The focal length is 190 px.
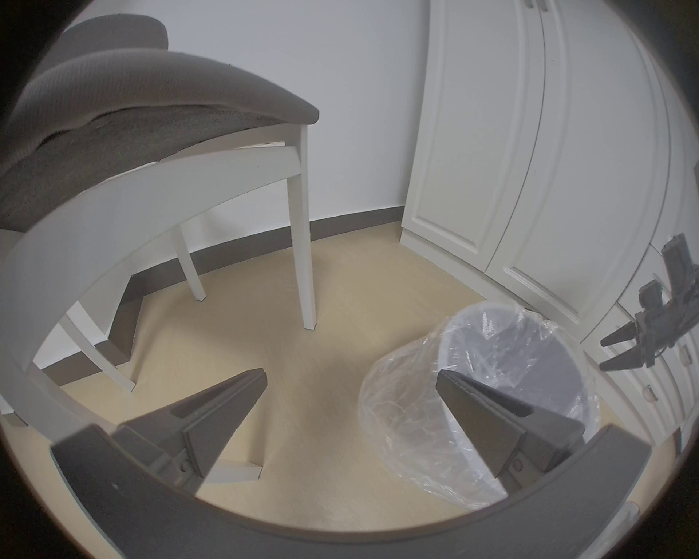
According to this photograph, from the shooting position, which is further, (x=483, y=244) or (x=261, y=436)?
(x=483, y=244)

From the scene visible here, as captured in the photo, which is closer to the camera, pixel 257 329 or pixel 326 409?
pixel 326 409

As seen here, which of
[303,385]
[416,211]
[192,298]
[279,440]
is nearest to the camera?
[279,440]

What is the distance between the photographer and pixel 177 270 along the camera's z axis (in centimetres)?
51.5

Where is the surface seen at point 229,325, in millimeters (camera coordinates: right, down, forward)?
(-312, 119, 435)

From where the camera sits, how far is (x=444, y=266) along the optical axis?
69.9 centimetres

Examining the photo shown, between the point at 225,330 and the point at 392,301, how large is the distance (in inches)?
18.54

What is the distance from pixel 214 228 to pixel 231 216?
69 millimetres

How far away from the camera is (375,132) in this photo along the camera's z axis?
0.668 m

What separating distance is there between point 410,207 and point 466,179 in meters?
0.260

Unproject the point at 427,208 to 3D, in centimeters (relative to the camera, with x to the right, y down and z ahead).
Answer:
(29.8, -27.5, 66.1)

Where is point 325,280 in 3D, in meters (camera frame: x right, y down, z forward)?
(-0.077, -0.002, 0.611)

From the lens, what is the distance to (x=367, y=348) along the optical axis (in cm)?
42.4

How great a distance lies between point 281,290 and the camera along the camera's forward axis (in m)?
0.555

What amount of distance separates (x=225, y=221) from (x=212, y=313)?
1.020ft

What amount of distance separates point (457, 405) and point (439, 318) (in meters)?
0.494

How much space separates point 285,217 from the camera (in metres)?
0.681

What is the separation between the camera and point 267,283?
57.8 centimetres

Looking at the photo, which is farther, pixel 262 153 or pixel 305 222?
pixel 305 222

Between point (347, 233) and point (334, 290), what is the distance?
0.422m

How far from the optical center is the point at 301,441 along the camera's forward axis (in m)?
0.259

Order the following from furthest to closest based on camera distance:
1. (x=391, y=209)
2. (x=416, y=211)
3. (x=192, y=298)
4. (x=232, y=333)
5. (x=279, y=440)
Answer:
(x=391, y=209), (x=416, y=211), (x=192, y=298), (x=232, y=333), (x=279, y=440)

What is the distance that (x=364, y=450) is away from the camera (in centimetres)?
25.6
